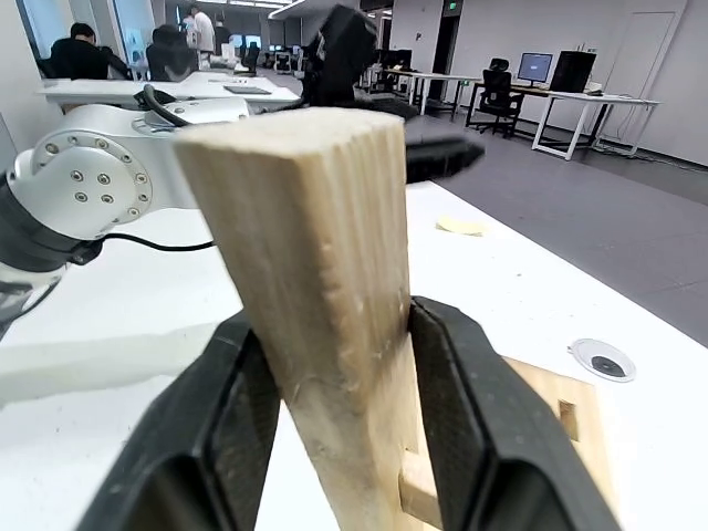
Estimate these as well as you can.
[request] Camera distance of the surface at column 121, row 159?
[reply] I'd say 18.8 cm.
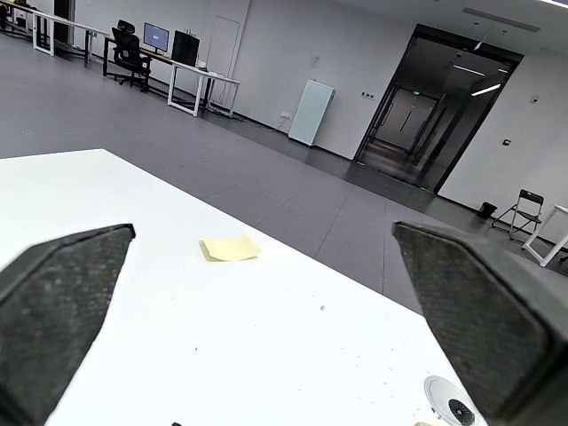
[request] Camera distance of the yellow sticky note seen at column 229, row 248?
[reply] I'd say 41.2 cm.
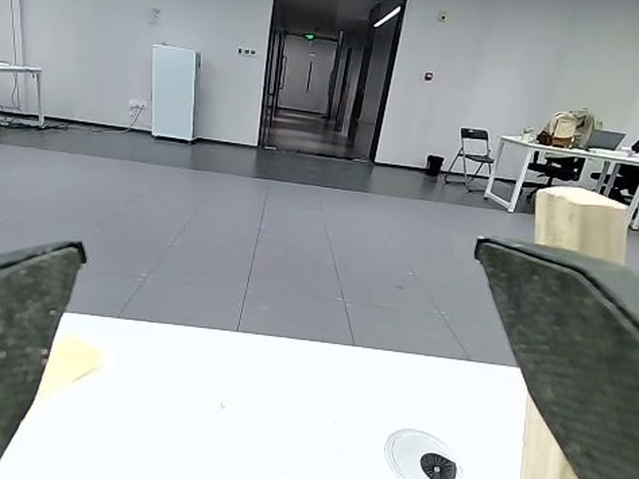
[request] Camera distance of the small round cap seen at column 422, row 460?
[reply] I'd say 32.9 cm.
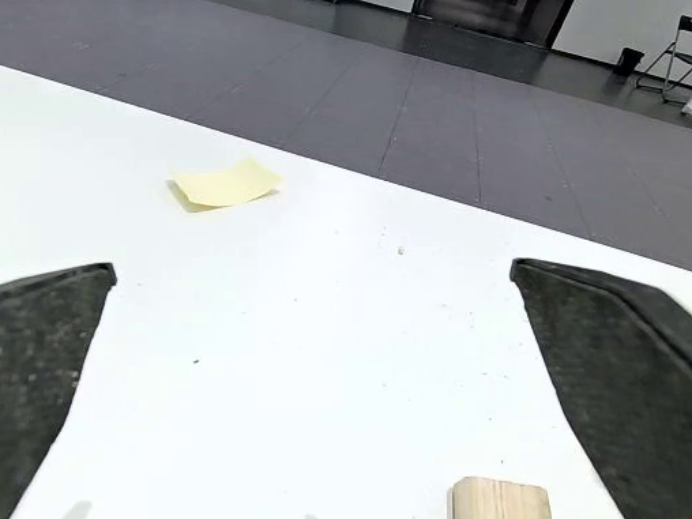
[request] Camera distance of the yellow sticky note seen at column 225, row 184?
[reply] I'd say 36.0 cm.
